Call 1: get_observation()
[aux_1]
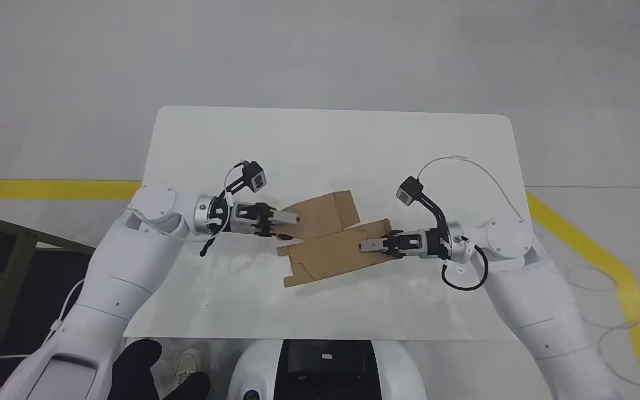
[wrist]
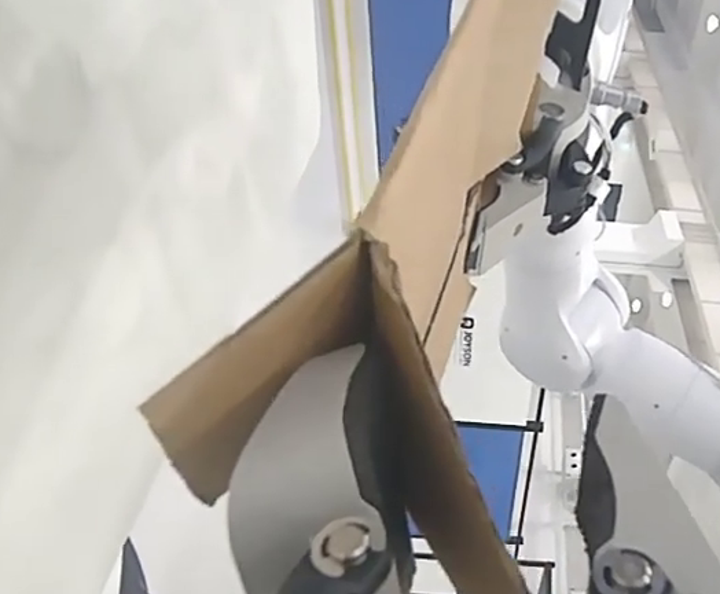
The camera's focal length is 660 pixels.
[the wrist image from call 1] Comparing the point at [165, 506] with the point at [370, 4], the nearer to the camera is the point at [165, 506].
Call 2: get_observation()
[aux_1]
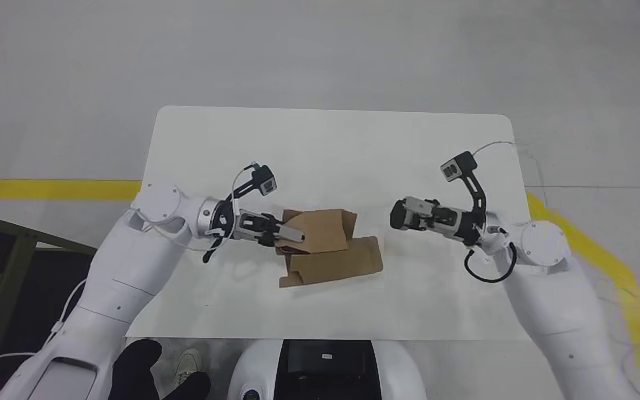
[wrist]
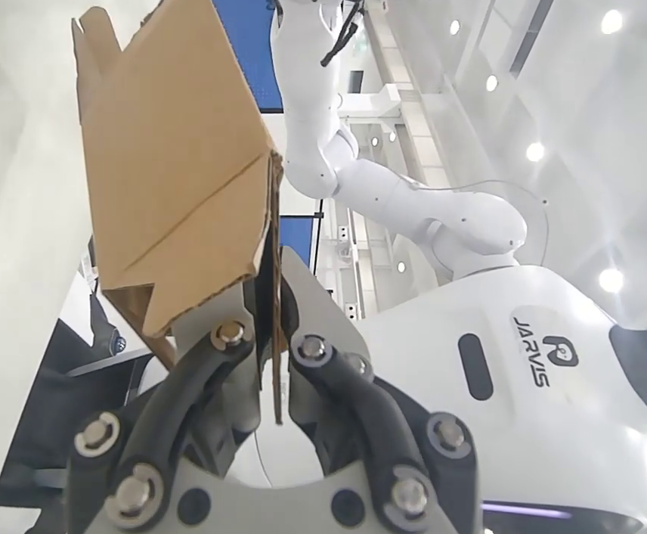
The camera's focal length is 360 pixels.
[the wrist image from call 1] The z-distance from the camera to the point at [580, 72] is 13.0 inches.
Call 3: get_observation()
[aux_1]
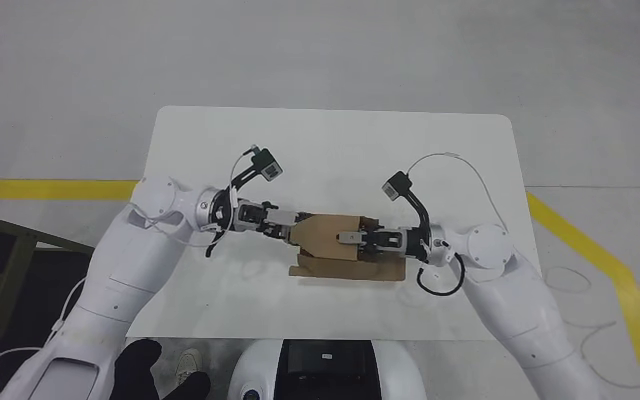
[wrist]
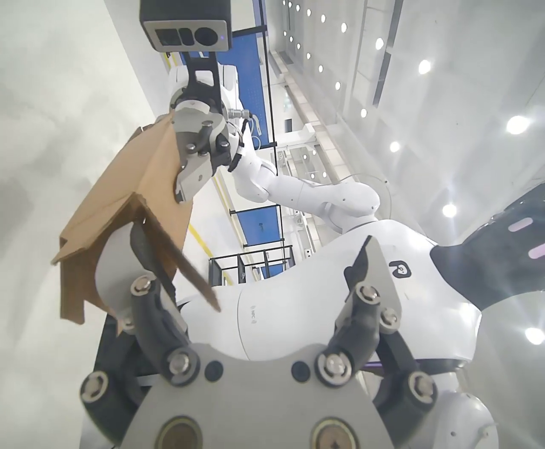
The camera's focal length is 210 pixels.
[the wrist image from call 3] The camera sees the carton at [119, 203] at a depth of 3.8 inches.
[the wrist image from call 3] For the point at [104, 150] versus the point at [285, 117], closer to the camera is the point at [104, 150].
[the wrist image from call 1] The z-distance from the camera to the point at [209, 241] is 18.1 inches.
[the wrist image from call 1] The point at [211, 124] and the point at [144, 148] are 3.4 inches apart.
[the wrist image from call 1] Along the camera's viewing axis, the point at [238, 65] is 19.2 inches out.
